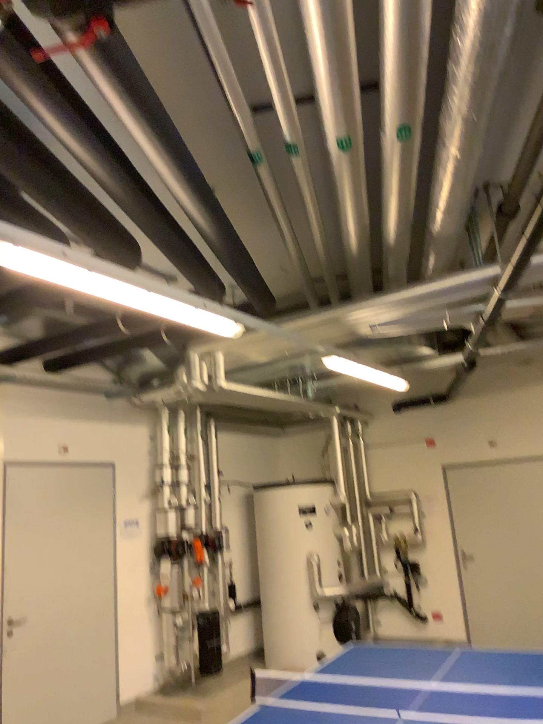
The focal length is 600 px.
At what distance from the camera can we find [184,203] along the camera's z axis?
2.71 metres

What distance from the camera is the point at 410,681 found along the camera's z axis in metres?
3.09

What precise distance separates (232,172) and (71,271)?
4.47 ft

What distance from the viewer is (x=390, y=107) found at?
2.52 metres

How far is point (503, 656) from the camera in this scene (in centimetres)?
305

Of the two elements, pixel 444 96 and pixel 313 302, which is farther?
pixel 313 302

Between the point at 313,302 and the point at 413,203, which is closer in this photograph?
the point at 413,203

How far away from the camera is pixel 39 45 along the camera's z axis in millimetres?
1841

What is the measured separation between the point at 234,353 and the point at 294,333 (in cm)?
53

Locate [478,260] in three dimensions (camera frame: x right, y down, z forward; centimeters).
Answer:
(134, -61, 390)

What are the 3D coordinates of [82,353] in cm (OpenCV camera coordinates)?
(-154, -1, 494)

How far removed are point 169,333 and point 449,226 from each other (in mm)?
2164

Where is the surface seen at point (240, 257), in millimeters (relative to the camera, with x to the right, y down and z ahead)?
(-167, -541, 3365)

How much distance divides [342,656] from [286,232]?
269 cm

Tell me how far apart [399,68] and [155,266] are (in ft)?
4.77

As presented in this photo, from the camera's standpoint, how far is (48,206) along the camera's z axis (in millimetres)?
2549

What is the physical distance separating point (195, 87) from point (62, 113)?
933 millimetres

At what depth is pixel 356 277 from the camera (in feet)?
14.6

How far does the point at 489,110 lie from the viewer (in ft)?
10.1

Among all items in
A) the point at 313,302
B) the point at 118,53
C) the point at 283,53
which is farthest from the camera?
the point at 313,302

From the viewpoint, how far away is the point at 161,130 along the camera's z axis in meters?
2.01

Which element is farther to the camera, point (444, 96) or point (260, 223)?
point (260, 223)

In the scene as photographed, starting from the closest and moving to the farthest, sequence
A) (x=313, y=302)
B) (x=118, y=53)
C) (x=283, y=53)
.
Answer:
(x=118, y=53) → (x=283, y=53) → (x=313, y=302)
